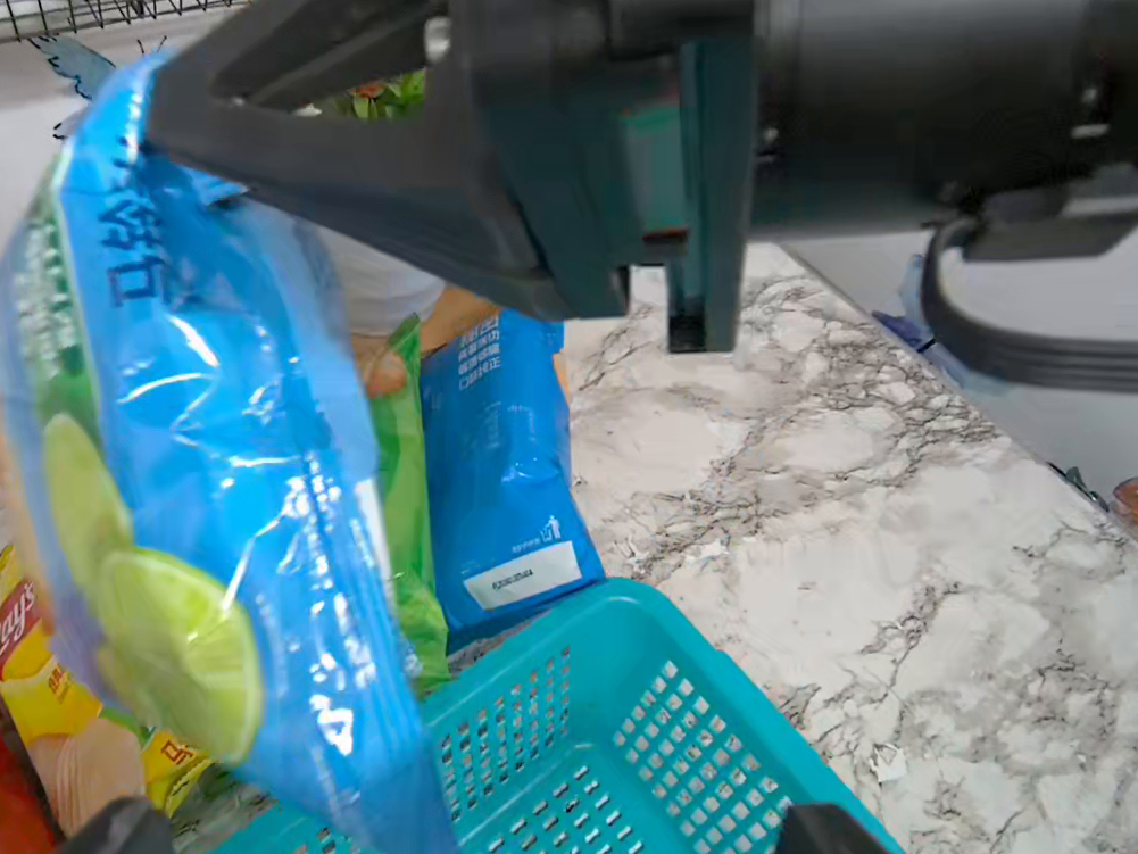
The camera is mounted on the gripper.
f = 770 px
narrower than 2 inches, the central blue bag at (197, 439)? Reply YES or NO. NO
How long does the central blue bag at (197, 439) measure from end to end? 4.8 inches
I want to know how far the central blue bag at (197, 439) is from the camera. 5.2 inches
